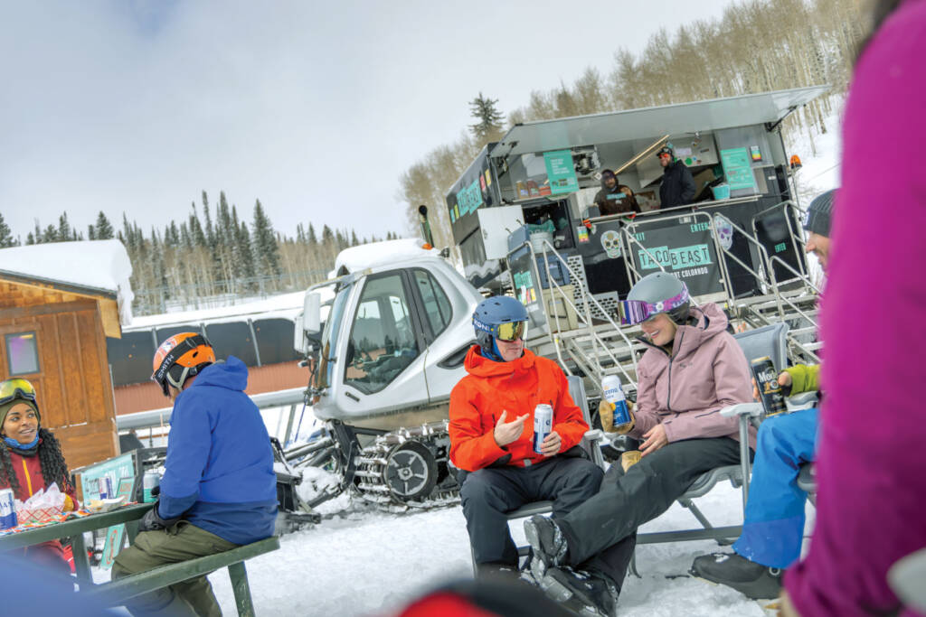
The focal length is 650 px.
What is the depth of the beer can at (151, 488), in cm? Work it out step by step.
Edges: (150, 470), (146, 502)
True size: about 17.4 cm
Size in pixels = sqrt((150 - 146)^2 + (502 - 470)^2) = 32 px
Depth = focal length * true size / size in pixels = 650 * 17.4 / 32 = 353.4 cm
